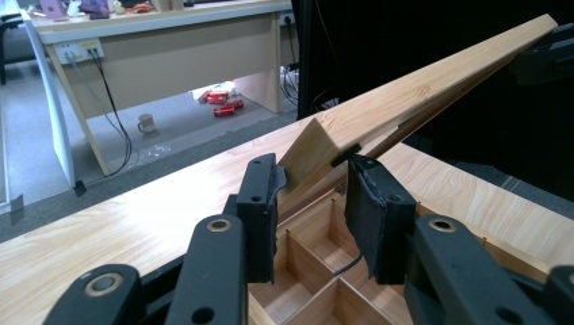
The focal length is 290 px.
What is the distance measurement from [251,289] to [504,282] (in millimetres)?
299

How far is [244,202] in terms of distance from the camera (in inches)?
2.92

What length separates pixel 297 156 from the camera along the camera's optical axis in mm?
97

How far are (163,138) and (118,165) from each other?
1.112 ft

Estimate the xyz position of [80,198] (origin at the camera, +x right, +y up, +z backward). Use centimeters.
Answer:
(-100.3, -17.4, -141.6)

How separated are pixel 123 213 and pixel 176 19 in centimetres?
130.0

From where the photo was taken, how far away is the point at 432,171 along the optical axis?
1.633 feet

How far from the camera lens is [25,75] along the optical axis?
2866 millimetres

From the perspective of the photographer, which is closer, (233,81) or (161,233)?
(161,233)

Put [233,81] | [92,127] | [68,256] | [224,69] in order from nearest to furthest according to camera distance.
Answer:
[68,256]
[224,69]
[92,127]
[233,81]

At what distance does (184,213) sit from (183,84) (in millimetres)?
1388

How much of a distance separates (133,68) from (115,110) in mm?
223

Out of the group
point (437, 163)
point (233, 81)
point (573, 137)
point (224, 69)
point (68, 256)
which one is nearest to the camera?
point (68, 256)

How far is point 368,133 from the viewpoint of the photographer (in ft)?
0.302

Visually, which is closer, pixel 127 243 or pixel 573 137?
pixel 127 243

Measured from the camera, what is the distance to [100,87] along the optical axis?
53.55 inches

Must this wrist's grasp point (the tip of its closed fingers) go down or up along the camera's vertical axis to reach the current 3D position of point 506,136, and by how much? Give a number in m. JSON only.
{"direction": "up", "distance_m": 0.096}

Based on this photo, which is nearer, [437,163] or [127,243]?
[127,243]

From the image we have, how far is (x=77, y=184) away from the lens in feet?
4.899

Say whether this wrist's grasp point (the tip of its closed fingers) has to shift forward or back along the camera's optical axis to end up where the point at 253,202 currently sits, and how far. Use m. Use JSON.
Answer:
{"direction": "back", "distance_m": 0.039}

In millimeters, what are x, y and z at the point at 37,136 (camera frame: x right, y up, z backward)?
(-1644, 175, -1917)

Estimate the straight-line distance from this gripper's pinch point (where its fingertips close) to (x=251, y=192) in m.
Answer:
0.040

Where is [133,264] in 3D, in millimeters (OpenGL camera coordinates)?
(-187, -124, -355)

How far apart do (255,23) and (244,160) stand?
1.468m

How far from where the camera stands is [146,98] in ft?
5.045

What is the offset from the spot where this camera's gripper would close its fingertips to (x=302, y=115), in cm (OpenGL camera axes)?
(8.3, 28.6, -163.5)

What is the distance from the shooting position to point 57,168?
1622 mm
